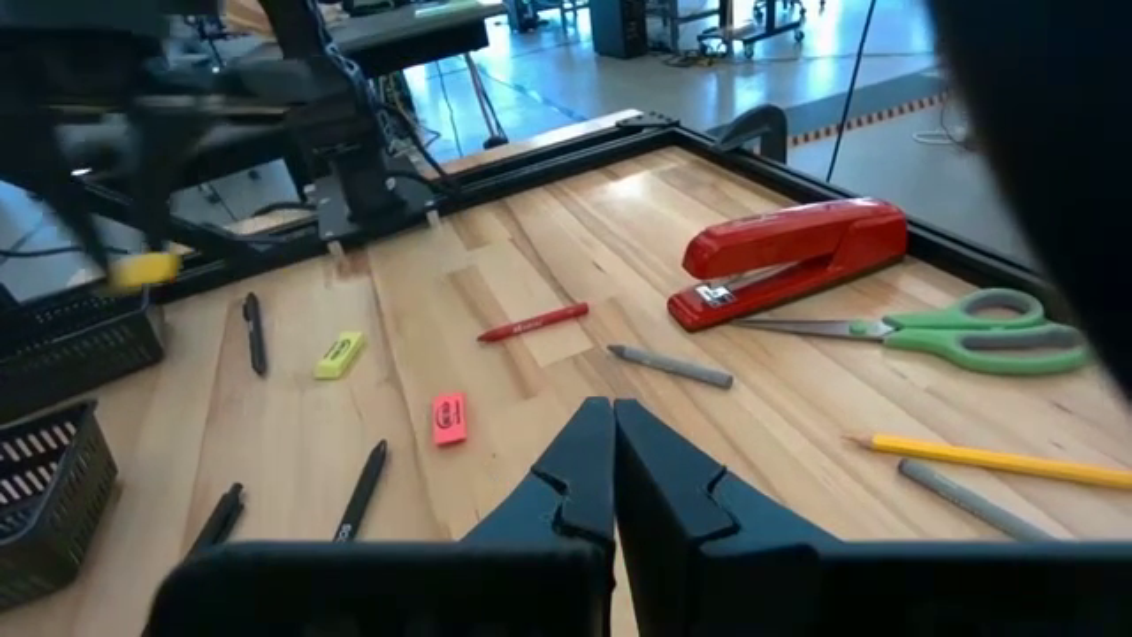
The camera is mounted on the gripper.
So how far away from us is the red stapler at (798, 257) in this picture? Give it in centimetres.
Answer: 39.9
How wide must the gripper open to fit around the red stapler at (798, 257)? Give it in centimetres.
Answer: 6.3
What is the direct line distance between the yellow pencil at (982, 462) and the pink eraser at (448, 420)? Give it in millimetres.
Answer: 290
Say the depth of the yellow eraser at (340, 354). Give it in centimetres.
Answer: 44.3
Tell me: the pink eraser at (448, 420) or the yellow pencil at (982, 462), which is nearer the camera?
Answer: yellow pencil
